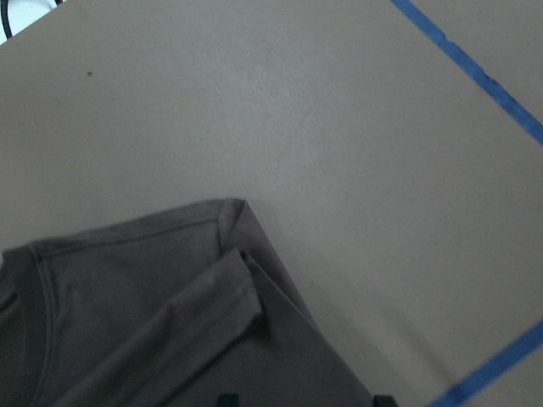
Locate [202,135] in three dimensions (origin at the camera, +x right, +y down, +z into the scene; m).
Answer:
(-0.050, -0.047, 0.277)

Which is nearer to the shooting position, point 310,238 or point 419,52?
point 310,238

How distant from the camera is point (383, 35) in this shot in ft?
0.916

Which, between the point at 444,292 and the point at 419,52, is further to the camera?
the point at 419,52

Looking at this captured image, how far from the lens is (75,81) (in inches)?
12.00

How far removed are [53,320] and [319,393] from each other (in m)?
0.174

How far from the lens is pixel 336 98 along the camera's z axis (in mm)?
271

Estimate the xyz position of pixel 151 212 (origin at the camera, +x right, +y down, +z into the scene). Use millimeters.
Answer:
(-82, 7, 266)

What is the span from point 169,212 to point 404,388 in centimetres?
17.8

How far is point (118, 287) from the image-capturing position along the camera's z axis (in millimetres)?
255

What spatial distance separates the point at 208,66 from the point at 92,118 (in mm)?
95

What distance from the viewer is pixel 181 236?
258 millimetres

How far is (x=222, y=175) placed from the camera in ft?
0.876

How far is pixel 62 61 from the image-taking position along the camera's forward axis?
0.312 m

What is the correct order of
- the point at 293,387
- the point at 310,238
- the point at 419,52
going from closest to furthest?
the point at 293,387 → the point at 310,238 → the point at 419,52

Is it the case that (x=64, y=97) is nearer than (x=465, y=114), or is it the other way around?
(x=465, y=114)

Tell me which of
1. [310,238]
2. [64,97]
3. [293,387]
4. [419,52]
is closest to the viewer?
[293,387]

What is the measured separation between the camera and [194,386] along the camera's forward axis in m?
0.231

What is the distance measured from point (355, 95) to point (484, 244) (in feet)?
0.411

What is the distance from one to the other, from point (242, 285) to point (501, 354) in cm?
15.1

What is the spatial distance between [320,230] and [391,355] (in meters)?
0.083

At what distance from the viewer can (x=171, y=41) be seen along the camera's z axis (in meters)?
0.303

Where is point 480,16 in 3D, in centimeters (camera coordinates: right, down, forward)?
(14.5, -12.9, 27.2)
